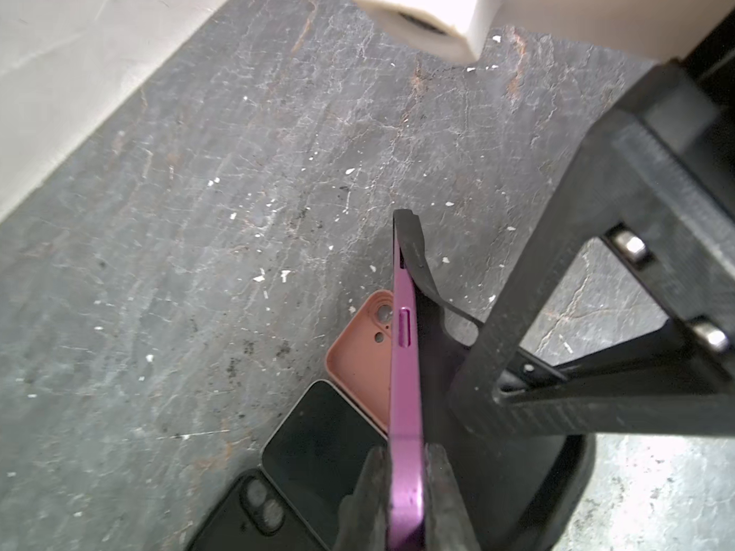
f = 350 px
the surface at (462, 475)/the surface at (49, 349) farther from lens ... the surface at (49, 349)
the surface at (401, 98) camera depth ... 36.1 cm
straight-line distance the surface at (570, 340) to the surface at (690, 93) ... 21.4 cm
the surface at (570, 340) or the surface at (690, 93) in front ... the surface at (690, 93)
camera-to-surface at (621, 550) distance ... 19.1 cm
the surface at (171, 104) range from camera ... 46.0 cm
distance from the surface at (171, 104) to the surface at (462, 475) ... 50.9 cm
